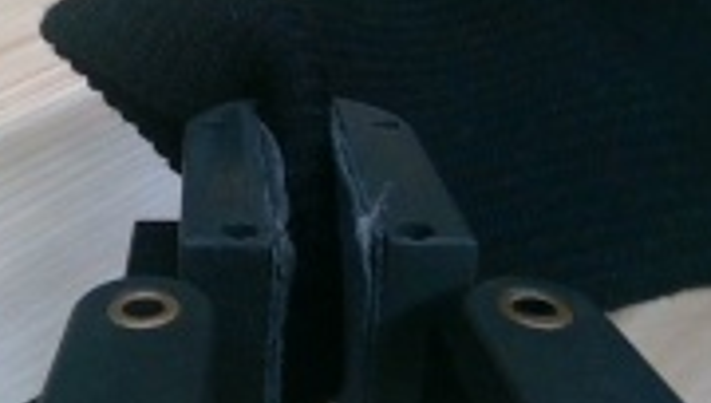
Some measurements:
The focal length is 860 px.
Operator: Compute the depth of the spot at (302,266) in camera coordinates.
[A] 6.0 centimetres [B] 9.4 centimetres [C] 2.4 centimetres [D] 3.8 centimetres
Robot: B
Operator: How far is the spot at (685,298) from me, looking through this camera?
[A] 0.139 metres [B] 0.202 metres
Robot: B
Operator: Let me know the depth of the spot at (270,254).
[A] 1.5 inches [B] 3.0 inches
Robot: B
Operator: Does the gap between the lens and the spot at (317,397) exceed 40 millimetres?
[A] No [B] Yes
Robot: B
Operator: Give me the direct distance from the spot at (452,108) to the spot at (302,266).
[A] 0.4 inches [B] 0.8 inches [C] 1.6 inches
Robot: C
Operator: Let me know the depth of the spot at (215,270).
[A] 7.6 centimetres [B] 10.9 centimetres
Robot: A
